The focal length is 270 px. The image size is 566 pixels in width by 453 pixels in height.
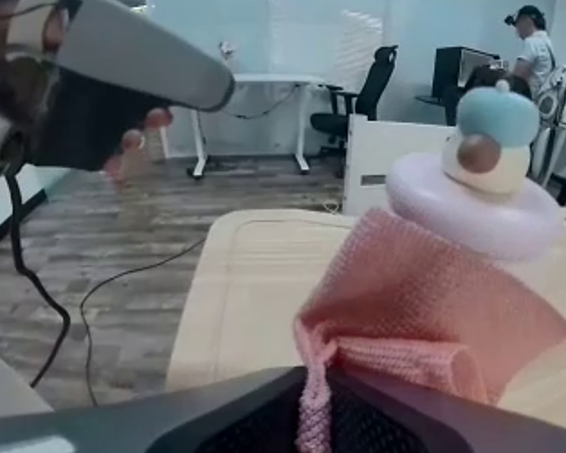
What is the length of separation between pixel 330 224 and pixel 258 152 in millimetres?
2484

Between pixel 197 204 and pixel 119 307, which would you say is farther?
pixel 197 204

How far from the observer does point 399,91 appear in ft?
8.188

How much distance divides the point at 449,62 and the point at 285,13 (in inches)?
59.83

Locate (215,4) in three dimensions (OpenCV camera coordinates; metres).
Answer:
(-0.658, -1.982, 2.061)

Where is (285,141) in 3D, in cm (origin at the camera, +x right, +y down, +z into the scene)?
(1.8, -84.6, 265.7)

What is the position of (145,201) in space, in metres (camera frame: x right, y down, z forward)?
(-1.069, -0.196, 2.026)

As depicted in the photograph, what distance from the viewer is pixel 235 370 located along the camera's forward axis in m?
0.192

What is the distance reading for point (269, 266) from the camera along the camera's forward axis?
0.293 metres

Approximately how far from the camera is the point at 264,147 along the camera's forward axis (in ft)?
8.804

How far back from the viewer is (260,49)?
229.0 centimetres

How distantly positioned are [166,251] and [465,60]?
8.698 ft

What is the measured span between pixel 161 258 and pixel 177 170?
50.82 inches

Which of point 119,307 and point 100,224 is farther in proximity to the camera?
point 100,224

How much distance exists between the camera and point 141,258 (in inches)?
57.75

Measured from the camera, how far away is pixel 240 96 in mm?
2398

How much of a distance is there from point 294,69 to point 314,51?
254mm

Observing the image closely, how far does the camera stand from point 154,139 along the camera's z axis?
2714 millimetres

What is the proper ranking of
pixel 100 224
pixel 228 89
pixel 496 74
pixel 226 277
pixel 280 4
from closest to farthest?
pixel 228 89, pixel 226 277, pixel 496 74, pixel 100 224, pixel 280 4

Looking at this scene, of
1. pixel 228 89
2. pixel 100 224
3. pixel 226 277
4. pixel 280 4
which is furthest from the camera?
pixel 280 4

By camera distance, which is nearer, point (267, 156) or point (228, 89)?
point (228, 89)

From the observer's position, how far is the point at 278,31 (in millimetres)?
2211

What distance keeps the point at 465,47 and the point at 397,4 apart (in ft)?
2.762
